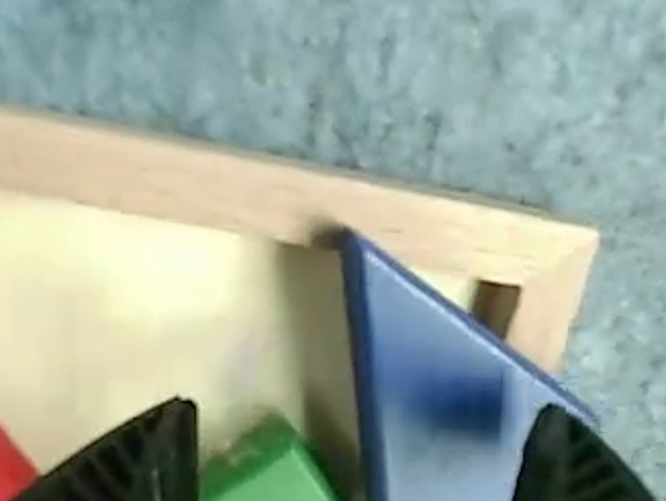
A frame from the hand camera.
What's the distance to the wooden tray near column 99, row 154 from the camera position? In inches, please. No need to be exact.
The wooden tray near column 99, row 154 sits about 4 in away.
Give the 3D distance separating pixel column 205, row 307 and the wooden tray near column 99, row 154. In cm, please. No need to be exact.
Roughly 3 cm in a straight line.
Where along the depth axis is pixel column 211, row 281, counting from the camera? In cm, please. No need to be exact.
Depth: 13 cm.
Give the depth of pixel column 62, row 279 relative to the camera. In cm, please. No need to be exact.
The depth is 12 cm.
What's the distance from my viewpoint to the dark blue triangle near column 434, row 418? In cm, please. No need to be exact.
Its depth is about 13 cm.
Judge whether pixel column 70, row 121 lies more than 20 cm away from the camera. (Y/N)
N
